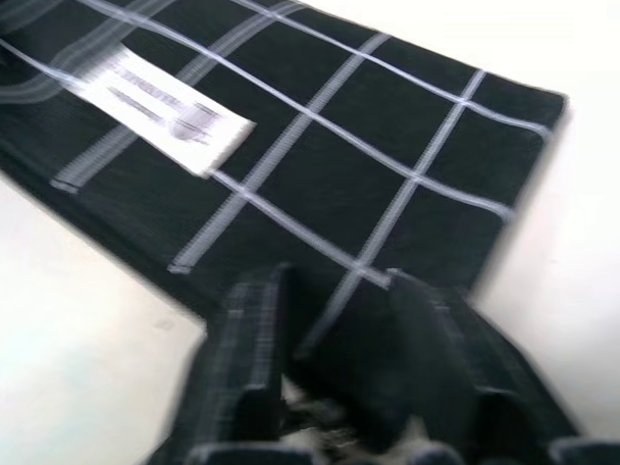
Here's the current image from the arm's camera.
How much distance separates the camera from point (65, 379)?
About 4.4 inches from the camera.
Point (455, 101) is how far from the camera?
The camera is 5.2 inches from point (455, 101).
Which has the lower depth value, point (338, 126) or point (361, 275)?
The nearer one is point (361, 275).
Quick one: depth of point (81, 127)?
I'd say 4.8 inches.
